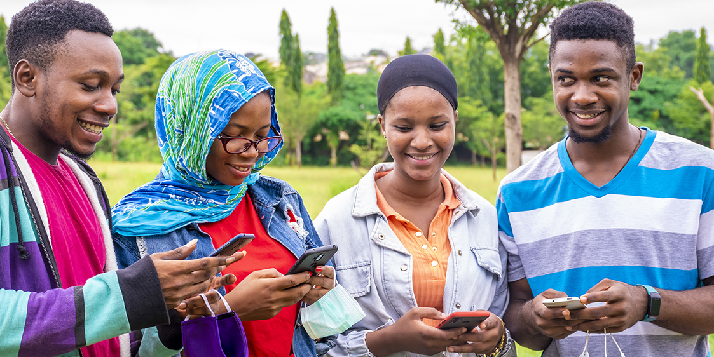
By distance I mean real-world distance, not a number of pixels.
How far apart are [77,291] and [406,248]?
159 centimetres

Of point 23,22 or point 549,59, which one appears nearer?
point 23,22

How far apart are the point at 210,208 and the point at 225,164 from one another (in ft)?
0.64

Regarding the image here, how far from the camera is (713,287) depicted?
2458 mm

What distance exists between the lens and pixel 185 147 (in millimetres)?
2359

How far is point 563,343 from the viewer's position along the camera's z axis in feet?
8.75

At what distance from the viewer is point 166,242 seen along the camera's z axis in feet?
7.35

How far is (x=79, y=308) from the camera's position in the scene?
1.59 m

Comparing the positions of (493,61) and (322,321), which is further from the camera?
(493,61)

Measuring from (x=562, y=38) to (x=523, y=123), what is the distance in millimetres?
31276

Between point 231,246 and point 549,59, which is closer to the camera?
point 231,246

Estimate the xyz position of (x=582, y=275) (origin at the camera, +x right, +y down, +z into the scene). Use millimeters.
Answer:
(1034, 444, 2592)

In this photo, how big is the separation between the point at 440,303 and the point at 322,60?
7531cm

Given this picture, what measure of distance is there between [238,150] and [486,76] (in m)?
40.0

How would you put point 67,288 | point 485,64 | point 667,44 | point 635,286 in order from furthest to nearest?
point 667,44 > point 485,64 > point 635,286 > point 67,288

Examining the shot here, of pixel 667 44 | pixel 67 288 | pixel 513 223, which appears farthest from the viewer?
pixel 667 44

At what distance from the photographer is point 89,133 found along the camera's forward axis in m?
2.01

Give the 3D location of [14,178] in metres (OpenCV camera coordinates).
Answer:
(-1.04, 0.00, 1.69)

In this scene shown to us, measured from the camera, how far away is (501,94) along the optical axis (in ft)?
146

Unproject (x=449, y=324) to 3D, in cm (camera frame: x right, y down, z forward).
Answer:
(40, 63, 241)

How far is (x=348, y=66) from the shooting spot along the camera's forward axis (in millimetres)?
63134

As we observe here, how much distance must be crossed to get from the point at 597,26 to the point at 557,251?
3.41 ft

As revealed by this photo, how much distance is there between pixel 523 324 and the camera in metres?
2.68
